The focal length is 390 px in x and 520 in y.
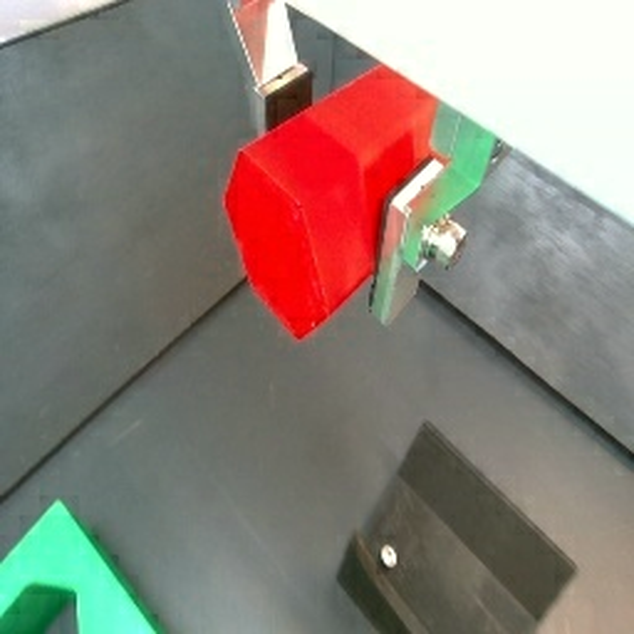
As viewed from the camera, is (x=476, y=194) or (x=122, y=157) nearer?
(x=122, y=157)

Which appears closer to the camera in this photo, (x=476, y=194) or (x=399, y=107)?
(x=399, y=107)

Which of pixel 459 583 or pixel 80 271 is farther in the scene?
pixel 80 271

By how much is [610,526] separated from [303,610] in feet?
0.814

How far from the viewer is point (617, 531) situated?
0.998ft

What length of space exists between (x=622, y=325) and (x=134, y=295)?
1.387 ft

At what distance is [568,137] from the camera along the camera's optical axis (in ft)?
0.209

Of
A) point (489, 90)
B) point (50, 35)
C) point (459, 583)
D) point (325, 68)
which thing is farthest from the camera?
point (325, 68)

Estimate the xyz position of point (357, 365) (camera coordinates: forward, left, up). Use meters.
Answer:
(0.365, -0.045, -0.032)

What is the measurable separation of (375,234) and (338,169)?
0.070 feet

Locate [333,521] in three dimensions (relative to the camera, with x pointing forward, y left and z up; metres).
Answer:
(0.297, -0.018, -0.116)

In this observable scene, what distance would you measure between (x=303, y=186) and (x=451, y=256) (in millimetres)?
44

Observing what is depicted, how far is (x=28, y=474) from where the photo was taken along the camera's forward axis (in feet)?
0.975

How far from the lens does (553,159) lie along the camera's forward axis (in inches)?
2.63

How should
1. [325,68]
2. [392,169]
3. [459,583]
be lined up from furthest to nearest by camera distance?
[325,68] > [459,583] > [392,169]

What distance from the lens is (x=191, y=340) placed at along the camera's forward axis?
0.367 metres

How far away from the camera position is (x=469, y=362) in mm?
373

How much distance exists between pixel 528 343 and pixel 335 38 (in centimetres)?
33.1

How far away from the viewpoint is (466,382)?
362 millimetres

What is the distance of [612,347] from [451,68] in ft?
1.166

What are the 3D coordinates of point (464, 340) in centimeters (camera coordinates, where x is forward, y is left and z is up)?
(38.5, -15.4, -1.5)

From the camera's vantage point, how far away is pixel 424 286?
0.416 m

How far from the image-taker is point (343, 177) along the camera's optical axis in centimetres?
11.1
